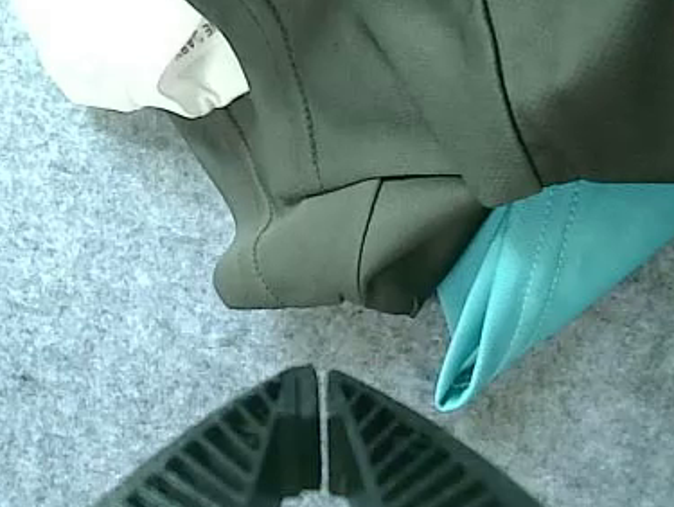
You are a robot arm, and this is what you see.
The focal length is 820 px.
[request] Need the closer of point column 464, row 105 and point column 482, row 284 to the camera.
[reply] Point column 464, row 105
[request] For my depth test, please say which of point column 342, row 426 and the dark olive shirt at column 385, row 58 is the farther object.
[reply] The dark olive shirt at column 385, row 58
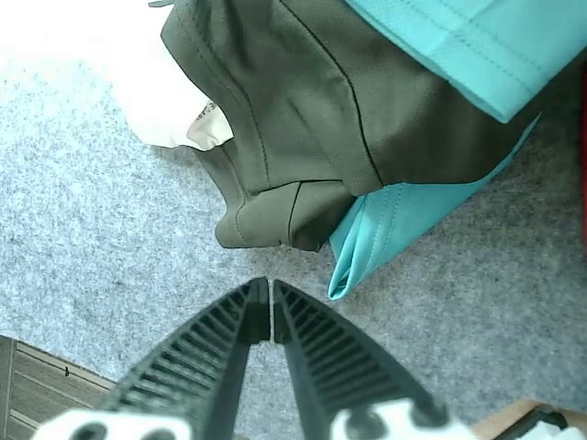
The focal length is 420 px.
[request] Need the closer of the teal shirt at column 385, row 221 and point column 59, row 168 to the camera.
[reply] The teal shirt at column 385, row 221
